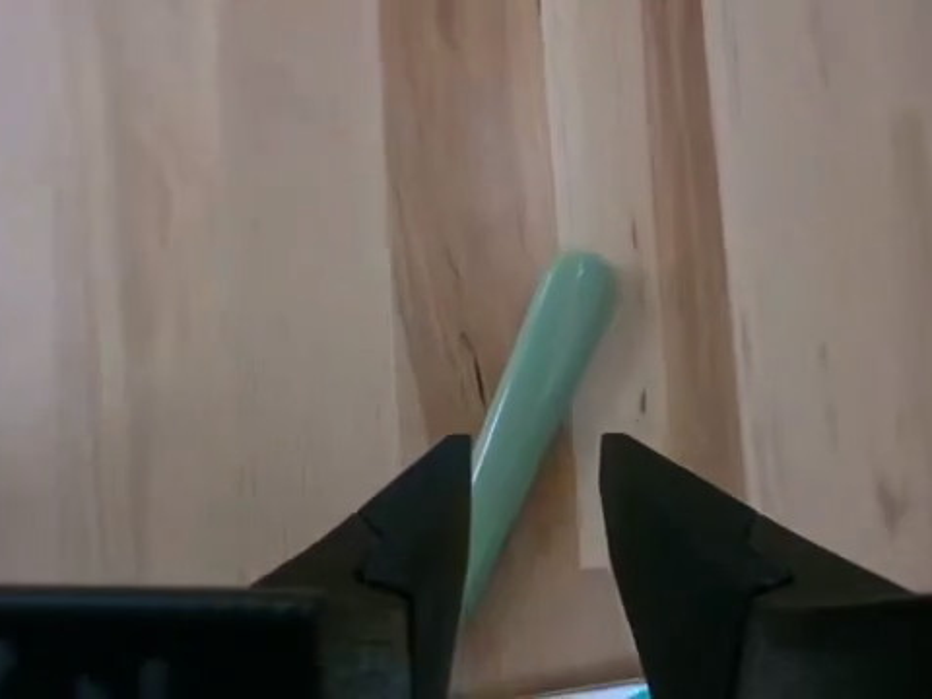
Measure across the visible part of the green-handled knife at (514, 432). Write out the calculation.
Real size ~ 1.7 cm
Edge pixels: (486, 420), (550, 448)
Apparent size = sqrt((550 - 486)**2 + (448 - 420)**2) = 70 px
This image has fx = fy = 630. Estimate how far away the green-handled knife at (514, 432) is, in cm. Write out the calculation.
Depth = focal length * real size / apparent size = 630 * 1.7 / 70 = 15.3 cm
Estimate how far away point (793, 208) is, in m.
0.163
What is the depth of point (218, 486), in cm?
15.6
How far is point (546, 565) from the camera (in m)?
0.156
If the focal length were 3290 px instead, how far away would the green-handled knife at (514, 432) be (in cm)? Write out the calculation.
Depth = focal length * real size / apparent size = 3290 * 1.7 / 70 = 79.9 cm
